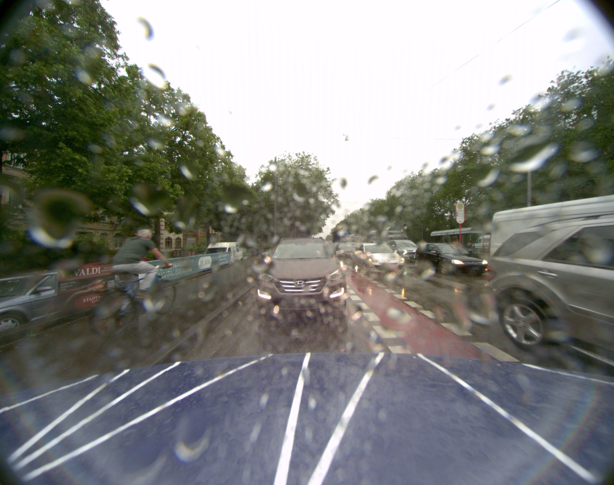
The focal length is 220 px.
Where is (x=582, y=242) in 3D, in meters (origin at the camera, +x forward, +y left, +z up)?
(2.46, -3.15, 0.00)

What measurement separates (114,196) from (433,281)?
13.0 metres

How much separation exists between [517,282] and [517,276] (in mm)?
85

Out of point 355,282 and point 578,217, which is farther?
point 355,282

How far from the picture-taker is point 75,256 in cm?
1826

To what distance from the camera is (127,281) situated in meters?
3.52

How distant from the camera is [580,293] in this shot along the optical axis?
7.54 ft

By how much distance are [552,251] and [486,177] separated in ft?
138

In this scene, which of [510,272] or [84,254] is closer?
[510,272]

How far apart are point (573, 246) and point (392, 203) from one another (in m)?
62.2

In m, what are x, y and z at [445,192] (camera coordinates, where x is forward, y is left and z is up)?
(37.40, -23.84, 8.68)

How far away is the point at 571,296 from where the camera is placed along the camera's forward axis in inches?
93.3

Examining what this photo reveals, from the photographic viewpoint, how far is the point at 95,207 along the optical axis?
8.55 m

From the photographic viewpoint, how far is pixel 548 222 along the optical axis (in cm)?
544

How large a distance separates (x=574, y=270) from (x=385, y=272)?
6.80 metres

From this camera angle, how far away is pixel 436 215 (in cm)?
5113

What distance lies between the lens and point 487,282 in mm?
3551

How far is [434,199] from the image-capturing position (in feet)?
150

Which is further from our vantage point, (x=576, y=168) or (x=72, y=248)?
(x=576, y=168)

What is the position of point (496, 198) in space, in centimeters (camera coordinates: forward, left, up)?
(3066, -2694, 616)

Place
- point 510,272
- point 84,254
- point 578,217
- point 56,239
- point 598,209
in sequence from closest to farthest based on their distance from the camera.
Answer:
1. point 510,272
2. point 598,209
3. point 578,217
4. point 56,239
5. point 84,254

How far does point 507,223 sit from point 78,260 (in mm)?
28115

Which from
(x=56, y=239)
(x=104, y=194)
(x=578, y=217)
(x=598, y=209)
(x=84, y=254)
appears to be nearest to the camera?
(x=598, y=209)
